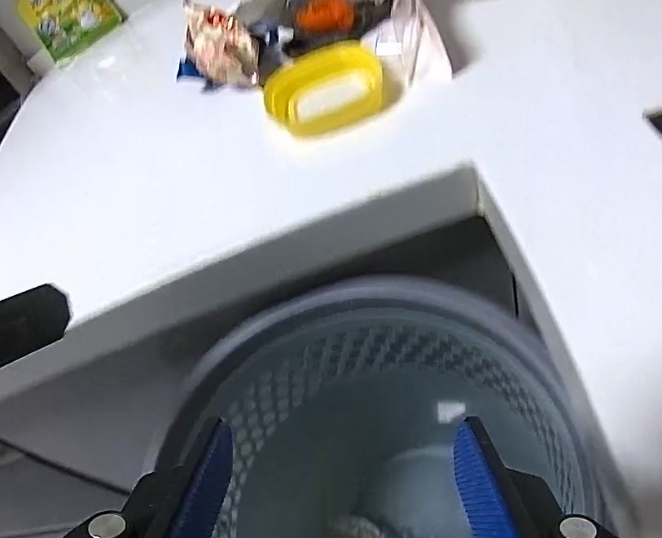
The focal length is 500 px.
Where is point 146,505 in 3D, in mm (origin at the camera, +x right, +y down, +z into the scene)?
(-35, 43, 81)

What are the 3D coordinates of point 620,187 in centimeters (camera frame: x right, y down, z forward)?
(12.7, -3.8, 19.3)

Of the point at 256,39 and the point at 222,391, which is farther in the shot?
the point at 256,39

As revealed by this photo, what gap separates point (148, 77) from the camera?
17.73 inches

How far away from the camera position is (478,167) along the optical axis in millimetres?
228

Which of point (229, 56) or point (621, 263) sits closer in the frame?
point (621, 263)

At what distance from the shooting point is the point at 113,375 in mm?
355

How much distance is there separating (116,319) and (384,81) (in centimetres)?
21.6

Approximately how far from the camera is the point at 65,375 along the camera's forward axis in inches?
13.62

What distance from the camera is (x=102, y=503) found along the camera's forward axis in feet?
1.95

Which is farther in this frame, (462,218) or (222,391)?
(222,391)

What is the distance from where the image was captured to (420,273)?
30.7cm

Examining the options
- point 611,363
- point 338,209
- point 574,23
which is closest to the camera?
point 611,363

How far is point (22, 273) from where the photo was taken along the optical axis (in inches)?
13.04

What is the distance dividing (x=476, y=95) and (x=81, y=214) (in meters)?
0.28

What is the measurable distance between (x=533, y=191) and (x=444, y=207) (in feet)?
0.17

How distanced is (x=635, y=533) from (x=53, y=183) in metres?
0.47

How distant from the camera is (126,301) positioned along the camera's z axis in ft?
0.87

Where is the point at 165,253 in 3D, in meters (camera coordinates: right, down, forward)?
(-0.093, -0.010, 0.273)

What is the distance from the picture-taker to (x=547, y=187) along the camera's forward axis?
207 millimetres

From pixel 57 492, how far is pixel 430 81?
639 mm

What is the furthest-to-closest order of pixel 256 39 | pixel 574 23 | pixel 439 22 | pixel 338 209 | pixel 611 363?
pixel 256 39, pixel 439 22, pixel 574 23, pixel 338 209, pixel 611 363

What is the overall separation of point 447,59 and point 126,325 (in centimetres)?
25.1
